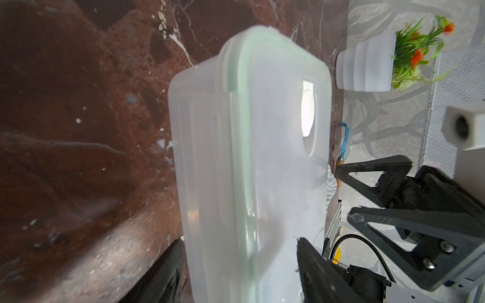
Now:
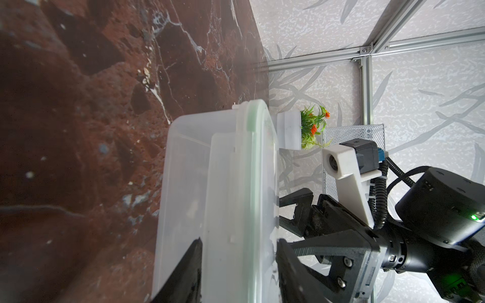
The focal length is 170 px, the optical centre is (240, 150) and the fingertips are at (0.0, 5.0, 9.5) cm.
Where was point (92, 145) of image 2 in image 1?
[121, 96]
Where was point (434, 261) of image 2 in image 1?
out of view
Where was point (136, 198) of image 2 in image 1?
[169, 142]
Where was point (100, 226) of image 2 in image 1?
[141, 162]
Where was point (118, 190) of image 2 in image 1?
[151, 135]
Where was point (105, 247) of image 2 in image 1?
[148, 178]
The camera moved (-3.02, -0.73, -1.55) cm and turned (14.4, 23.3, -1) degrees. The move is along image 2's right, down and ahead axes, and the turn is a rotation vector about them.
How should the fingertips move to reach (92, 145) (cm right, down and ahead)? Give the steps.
Same point in image 1: (121, 96)
Lens distortion: small
With the camera's turn undone = (121, 96) rotated by (-14.4, -23.3, 1) degrees = (-17, 122)
Shift in x = -17 - 92 = -109 px
Pixels from centre = -17 - 240 = -257 px
Depth = (focal length * move right - pixels from centre * move ahead) / shift = (170 * (-3.02) - (-257) * (-1.55)) / (-109) = (-513.4 - 398.35) / (-109) = -911.75 / (-109) = 8.4 cm
Right of the camera = (x - centre x) * depth / focal length = (92 - 240) * 8.4 / 170 = -7.3 cm
Down from the camera = (y - centre y) * depth / focal length = (145 - 150) * 8.4 / 170 = -0.2 cm
Offset = (right, down, depth) - fingertips = (-7.3, -0.2, 8.4) - (0.0, 5.0, 9.5) = (-7.3, -5.2, -1.1) cm
If I closed now, would that point be between the fingertips? no
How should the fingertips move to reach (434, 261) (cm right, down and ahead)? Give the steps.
Same point in image 1: out of view, so can't triangulate
Depth by eye ~ 19.5 cm
Right of the camera ~ 22.3 cm
Down from the camera ~ 12.0 cm
Offset = (right, down, depth) - fingertips = (22.3, 12.0, 19.5) - (0.0, 5.0, 9.5) = (22.3, 7.0, 10.0) cm
If I closed now, would that point be between the fingertips? no
